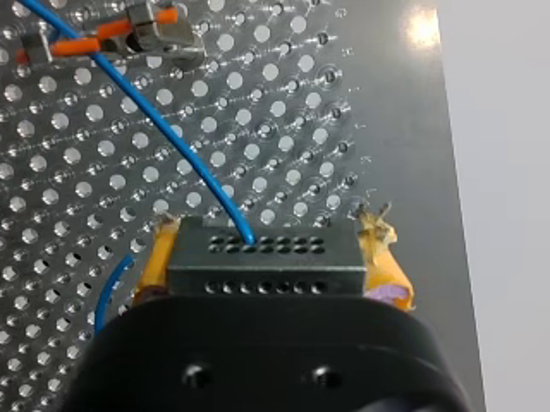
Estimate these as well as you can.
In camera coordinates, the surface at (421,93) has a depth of 292 mm.
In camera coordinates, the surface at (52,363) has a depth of 330 mm.
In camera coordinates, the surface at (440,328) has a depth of 332 mm.
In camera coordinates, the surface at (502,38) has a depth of 298 mm.
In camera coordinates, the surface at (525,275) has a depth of 337 mm.
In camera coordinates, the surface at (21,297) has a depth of 319 mm.
